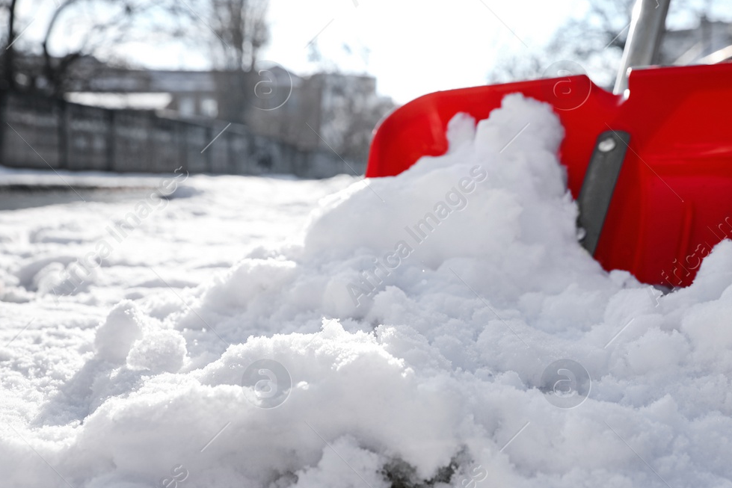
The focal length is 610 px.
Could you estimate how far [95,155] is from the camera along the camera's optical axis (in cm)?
1226

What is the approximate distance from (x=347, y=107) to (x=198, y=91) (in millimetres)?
26276

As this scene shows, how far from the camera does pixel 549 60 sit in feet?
51.8

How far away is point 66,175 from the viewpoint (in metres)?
10.5

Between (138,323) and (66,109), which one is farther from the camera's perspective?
(66,109)

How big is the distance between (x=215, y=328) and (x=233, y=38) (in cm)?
2631

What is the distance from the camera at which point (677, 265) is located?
1096mm

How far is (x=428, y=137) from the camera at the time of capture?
1447mm

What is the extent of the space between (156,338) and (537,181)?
0.76 m

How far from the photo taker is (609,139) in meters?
1.18

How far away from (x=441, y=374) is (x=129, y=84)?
721 inches

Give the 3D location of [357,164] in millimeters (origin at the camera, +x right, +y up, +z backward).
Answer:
(-279, 3353, -25522)

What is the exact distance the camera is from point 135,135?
13.6m

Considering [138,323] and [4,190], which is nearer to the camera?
[138,323]

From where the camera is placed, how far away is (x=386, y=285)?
1046mm

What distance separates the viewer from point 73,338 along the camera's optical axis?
1209mm

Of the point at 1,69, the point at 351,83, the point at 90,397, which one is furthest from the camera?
the point at 351,83

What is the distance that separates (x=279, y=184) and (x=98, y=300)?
958 centimetres

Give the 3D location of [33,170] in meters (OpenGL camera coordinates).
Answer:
(-5.34, 1.20, -10.33)

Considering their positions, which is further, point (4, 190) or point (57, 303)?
point (4, 190)

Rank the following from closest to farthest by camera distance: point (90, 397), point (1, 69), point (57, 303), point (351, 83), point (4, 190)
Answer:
point (90, 397) → point (57, 303) → point (4, 190) → point (1, 69) → point (351, 83)

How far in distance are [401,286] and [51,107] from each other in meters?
11.4

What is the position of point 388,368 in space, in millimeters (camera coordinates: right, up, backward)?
(29, -149, -729)
